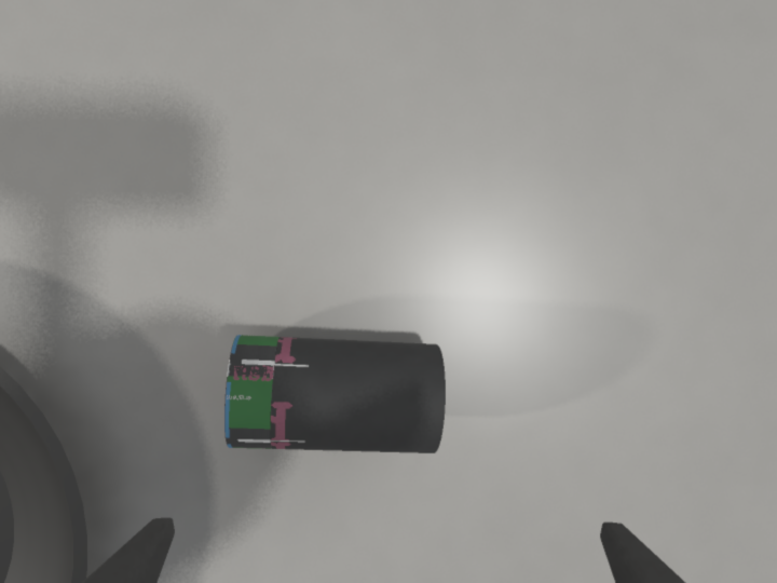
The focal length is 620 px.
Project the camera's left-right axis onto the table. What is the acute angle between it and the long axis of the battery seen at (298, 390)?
approx. 4 degrees
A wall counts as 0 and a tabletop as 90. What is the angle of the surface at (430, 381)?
approx. 60 degrees
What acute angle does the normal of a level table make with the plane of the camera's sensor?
approx. 83 degrees
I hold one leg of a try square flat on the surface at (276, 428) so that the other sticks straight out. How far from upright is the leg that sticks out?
approx. 23 degrees
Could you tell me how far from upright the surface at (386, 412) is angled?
approx. 88 degrees
